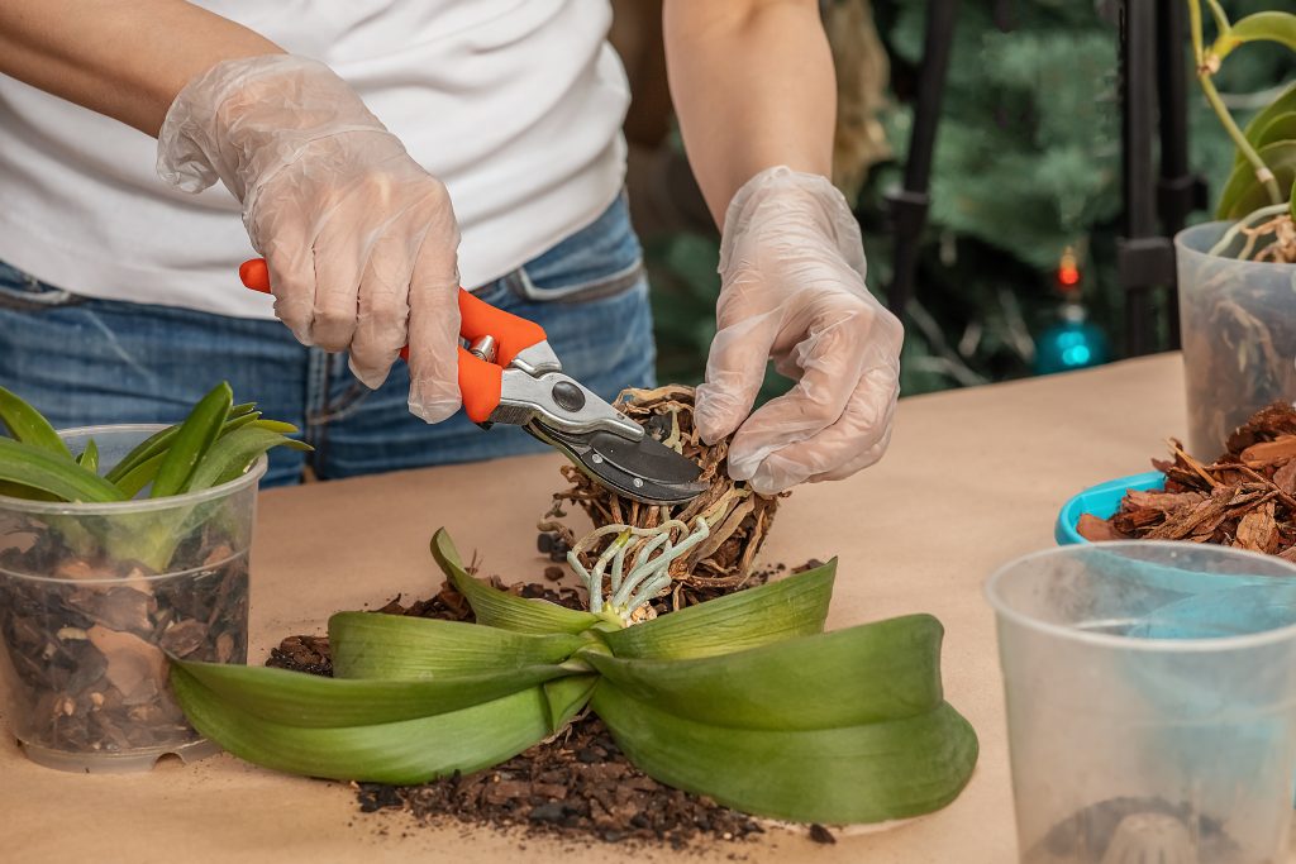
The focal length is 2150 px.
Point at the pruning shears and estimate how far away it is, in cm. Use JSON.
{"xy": [549, 401], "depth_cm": 78.3}
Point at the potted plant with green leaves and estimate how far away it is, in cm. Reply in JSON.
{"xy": [625, 666], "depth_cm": 71.0}
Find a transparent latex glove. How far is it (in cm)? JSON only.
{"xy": [329, 215], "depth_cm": 78.2}
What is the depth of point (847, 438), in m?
0.835
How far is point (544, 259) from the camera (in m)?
1.024
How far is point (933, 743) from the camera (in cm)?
68.3
